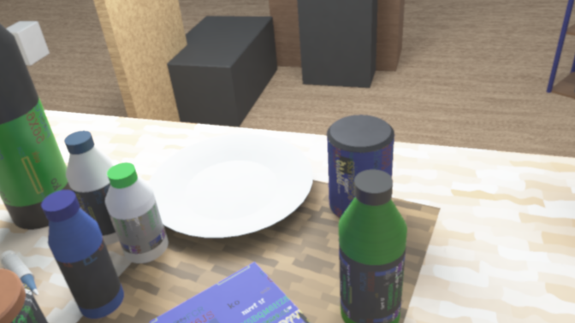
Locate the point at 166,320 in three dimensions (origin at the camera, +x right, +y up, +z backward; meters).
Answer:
(-0.115, -0.150, -0.469)

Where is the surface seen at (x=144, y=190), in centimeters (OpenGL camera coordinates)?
(-15.5, -3.1, -53.0)

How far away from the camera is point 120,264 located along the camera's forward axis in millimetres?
566

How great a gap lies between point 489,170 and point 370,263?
319mm

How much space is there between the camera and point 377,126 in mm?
557

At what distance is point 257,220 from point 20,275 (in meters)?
0.270

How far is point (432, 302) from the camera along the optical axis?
1.634ft

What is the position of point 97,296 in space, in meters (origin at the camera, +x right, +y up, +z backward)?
(-0.190, -0.135, -0.489)

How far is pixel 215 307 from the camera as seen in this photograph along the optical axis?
47.8cm

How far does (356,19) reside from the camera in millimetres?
2079

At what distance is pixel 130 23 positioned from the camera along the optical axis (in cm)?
171.0

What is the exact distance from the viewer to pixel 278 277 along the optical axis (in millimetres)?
535

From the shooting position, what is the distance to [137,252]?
0.554 meters

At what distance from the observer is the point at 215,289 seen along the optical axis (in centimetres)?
49.5
